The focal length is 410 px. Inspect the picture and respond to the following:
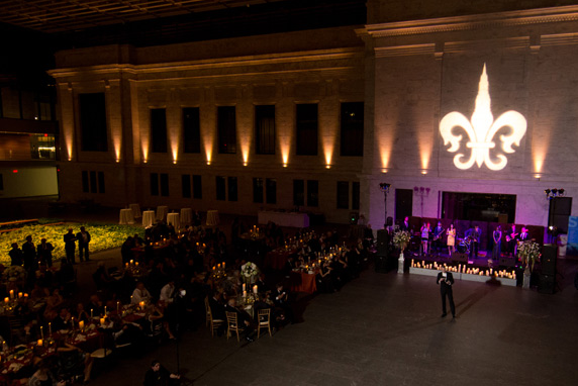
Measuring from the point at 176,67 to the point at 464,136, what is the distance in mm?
20701

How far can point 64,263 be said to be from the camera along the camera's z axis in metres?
14.9

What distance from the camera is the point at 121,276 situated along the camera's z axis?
46.6 feet

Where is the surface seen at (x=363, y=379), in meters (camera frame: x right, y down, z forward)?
(1.54, 3.80, 8.11)

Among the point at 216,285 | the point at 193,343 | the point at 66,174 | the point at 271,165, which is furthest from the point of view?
the point at 66,174

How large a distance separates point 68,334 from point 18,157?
36.7 meters

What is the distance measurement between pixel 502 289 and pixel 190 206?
76.5 feet

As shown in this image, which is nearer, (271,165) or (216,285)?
(216,285)

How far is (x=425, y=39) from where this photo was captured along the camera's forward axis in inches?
758

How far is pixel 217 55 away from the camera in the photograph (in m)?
29.2

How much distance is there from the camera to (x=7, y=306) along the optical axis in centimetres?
1136

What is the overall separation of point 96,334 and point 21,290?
535 centimetres

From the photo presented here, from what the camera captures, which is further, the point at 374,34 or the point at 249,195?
the point at 249,195

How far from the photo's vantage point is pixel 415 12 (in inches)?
760

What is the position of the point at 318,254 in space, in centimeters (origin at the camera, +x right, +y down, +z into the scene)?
(123, 232, 1552)

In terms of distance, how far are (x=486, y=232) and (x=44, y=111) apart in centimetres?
3902

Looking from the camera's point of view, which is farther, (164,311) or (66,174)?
(66,174)

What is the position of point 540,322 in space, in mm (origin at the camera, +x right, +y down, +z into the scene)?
(6902, 3583, 10118)

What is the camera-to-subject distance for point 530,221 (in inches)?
676

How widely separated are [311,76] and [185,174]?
11920 millimetres

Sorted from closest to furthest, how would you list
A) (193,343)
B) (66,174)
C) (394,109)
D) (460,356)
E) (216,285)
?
(460,356)
(193,343)
(216,285)
(394,109)
(66,174)

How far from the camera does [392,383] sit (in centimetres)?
785

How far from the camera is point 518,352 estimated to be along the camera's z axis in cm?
866
